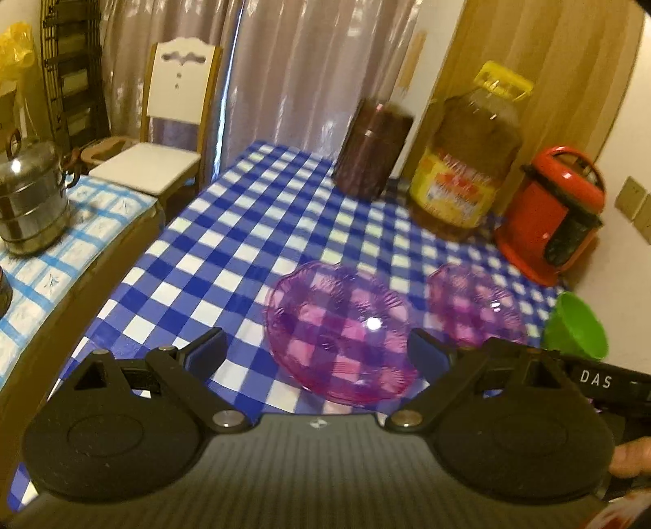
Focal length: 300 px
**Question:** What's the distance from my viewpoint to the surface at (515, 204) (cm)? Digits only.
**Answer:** 55.9

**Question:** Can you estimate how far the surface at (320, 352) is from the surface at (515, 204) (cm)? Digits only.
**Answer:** 53.9

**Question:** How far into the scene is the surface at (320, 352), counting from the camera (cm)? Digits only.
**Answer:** 31.9

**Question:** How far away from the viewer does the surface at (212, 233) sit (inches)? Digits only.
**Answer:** 16.1

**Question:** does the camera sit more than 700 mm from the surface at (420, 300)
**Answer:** No.

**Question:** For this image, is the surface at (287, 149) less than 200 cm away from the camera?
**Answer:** Yes.

